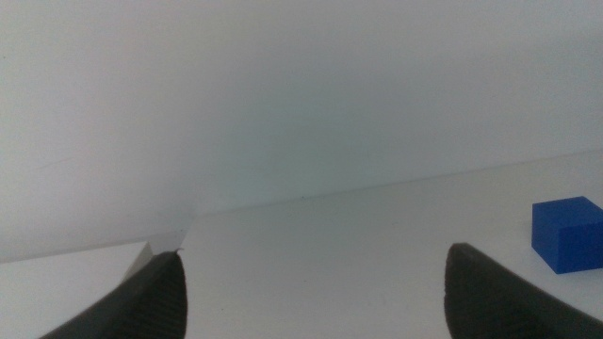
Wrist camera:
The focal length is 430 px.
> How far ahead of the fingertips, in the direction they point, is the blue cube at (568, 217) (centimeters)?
25
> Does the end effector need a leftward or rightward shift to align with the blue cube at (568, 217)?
right
